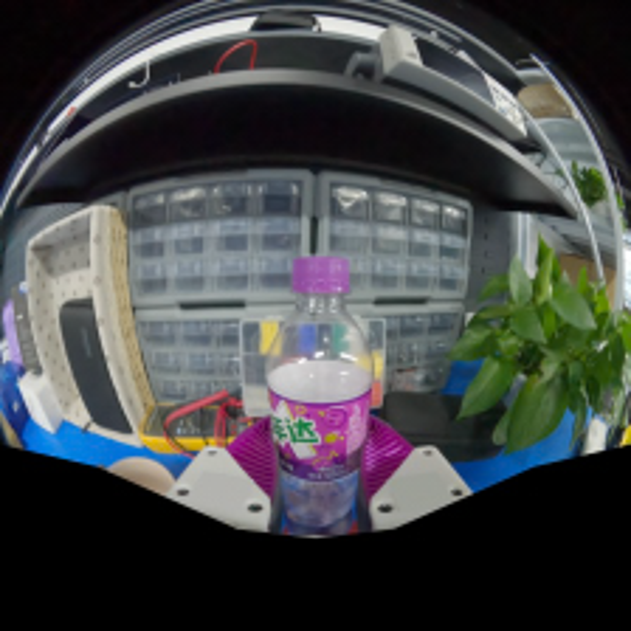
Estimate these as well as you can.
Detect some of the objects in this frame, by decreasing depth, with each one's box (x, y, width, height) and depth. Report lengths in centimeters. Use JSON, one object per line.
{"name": "clear plastic box", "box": [372, 259, 34, 31], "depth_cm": 35.4}
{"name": "clear plastic box", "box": [408, 228, 31, 31], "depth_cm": 34.8}
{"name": "clear plastic box", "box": [442, 206, 26, 31], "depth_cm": 34.4}
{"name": "clear plastic box", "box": [372, 225, 36, 31], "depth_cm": 33.9}
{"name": "clear plastic box", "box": [408, 197, 34, 34], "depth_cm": 33.3}
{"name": "clear plastic box", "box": [330, 220, 42, 34], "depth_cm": 32.7}
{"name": "clear plastic box", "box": [256, 256, 37, 34], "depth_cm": 32.4}
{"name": "clear plastic box", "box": [372, 192, 36, 33], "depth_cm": 32.2}
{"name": "clear plastic box", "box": [256, 217, 45, 37], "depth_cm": 31.2}
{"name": "clear plastic box", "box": [330, 186, 39, 34], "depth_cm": 31.0}
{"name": "clear plastic box", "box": [256, 180, 45, 37], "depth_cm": 29.6}
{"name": "clear plastic box", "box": [135, 262, 31, 34], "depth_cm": 29.0}
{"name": "clear plastic box", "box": [172, 223, 34, 33], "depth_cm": 28.9}
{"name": "clear plastic box", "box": [211, 183, 45, 34], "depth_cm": 28.3}
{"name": "clear plastic box", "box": [130, 225, 39, 34], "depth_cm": 27.7}
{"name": "clear plastic box", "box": [169, 186, 39, 37], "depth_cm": 27.3}
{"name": "clear plastic box", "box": [132, 192, 37, 36], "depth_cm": 26.2}

